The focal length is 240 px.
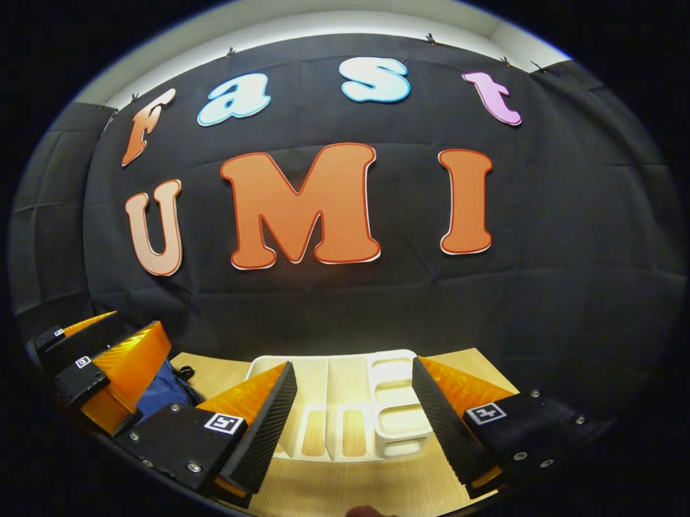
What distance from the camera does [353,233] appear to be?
0.511 m

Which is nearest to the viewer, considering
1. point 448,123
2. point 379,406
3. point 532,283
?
point 379,406

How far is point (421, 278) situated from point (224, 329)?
58.8cm

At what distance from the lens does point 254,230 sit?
0.505 meters

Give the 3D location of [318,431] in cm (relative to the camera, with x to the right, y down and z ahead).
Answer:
(-5.9, 42.8, 36.5)

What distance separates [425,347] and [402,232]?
0.404m

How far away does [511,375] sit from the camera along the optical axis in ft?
2.100

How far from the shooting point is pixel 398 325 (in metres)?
0.593

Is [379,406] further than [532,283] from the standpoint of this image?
No

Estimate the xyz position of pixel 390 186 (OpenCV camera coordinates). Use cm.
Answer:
(10.3, -18.5, 48.9)

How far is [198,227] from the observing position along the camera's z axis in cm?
50.5

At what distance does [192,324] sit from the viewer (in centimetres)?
59.5

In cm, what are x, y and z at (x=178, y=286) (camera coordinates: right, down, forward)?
(-49.9, 9.0, 55.4)

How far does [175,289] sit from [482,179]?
3.061ft

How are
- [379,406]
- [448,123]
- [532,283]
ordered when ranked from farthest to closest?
[532,283] > [448,123] > [379,406]

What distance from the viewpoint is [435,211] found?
1.659 feet

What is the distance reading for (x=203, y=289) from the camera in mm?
557

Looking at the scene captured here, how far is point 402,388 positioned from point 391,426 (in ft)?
0.321

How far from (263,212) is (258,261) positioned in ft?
0.432

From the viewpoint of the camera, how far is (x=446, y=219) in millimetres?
511

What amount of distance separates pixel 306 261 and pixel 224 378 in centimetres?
51.5

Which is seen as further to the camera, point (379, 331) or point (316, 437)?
point (379, 331)

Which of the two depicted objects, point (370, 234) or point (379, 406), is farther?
point (370, 234)
